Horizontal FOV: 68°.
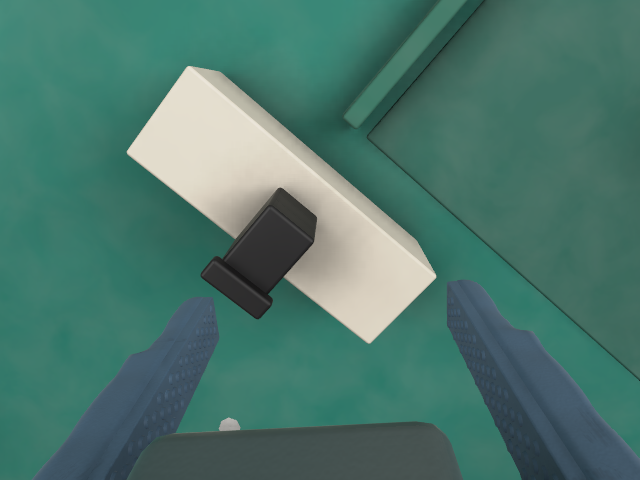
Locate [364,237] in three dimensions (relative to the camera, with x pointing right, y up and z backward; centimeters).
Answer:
(2.5, 0.1, -26.8)

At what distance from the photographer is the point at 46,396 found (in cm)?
39.2

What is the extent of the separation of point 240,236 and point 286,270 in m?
0.030

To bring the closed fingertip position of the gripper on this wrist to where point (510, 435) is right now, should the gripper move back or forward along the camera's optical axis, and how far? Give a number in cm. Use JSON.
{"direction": "back", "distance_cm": 6.3}

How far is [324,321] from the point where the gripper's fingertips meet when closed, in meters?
0.201

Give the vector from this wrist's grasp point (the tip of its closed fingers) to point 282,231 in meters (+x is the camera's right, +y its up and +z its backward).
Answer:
(-0.021, 0.029, -0.054)

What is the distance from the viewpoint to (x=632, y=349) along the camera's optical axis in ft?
1.187

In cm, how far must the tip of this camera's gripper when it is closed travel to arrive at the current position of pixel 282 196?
9.4

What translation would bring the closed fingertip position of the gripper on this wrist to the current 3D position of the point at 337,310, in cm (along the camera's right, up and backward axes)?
(0.7, -1.7, -11.6)

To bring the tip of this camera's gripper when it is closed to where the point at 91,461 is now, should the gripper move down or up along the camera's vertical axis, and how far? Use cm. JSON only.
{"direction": "down", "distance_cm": 1.8}

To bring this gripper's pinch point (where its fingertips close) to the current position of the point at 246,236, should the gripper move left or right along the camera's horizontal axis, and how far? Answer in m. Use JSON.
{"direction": "left", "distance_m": 0.038}

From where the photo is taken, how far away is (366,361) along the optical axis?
374 millimetres

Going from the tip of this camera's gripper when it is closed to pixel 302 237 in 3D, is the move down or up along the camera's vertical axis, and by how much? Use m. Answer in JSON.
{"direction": "up", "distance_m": 0.026}

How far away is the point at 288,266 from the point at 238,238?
0.032 meters

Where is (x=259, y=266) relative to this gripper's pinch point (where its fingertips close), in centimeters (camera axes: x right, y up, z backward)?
(-3.3, 1.2, -5.9)

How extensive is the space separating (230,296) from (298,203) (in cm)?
6.5

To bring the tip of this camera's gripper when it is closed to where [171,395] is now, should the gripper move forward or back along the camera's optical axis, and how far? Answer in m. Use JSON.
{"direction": "back", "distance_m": 0.045}

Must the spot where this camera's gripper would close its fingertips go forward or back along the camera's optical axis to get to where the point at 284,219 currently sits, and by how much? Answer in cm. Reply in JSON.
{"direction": "forward", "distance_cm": 5.2}

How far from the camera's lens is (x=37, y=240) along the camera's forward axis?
35.1 centimetres

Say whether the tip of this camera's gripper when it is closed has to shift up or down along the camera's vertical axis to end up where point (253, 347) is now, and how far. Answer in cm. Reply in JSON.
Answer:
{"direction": "down", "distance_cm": 6.0}
